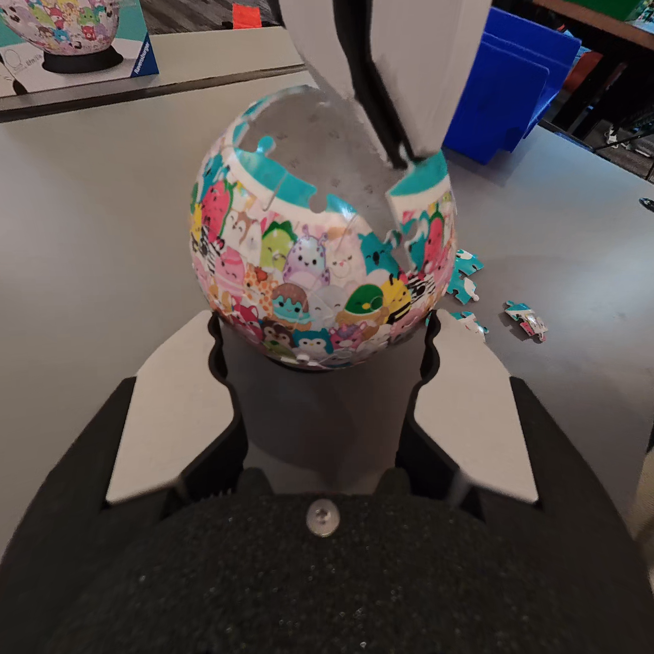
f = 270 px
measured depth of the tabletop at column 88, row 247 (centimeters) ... 20.6
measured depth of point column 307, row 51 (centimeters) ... 7.5
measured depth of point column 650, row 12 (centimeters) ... 108.3
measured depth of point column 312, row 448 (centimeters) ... 16.0
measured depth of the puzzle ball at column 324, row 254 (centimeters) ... 8.6
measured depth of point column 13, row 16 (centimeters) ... 25.7
